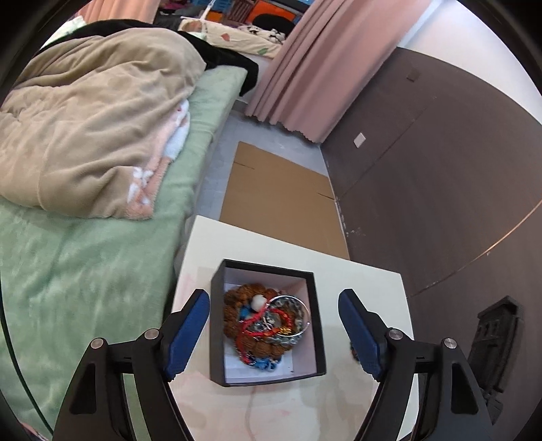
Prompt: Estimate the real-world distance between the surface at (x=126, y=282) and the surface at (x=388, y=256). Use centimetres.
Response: ~93.7 centimetres

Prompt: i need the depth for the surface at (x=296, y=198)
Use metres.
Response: ~1.135 metres

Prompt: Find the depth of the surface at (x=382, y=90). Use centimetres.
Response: ~102.0 centimetres

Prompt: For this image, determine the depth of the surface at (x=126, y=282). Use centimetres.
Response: ~18.4 centimetres

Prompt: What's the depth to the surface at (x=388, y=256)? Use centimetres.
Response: ~83.0 centimetres

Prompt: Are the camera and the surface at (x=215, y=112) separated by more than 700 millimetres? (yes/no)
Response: no

